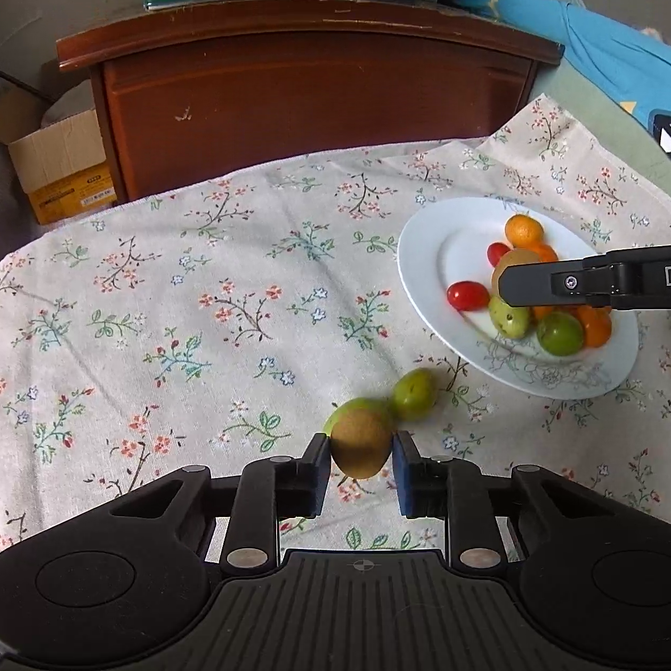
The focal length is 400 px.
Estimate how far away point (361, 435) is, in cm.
15.5
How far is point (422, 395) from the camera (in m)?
0.203
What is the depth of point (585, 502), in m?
0.076
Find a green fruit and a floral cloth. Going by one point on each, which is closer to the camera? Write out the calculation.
Green fruit: pixel (415, 394), depth ≈ 20.2 cm
Floral cloth: pixel (194, 309), depth ≈ 23.9 cm
Depths: 20.2 < 23.9
Answer: green fruit
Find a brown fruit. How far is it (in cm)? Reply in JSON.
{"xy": [362, 445], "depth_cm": 15.3}
